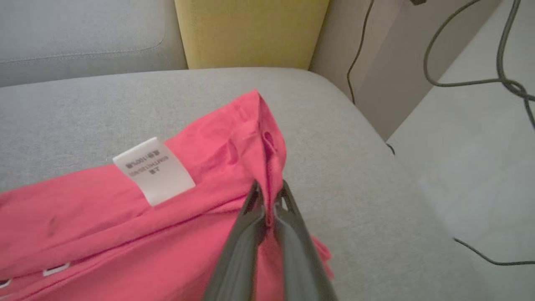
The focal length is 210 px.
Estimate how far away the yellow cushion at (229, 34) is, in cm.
45.5
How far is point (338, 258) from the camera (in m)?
0.20
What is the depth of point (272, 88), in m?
0.34
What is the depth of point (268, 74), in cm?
36.4
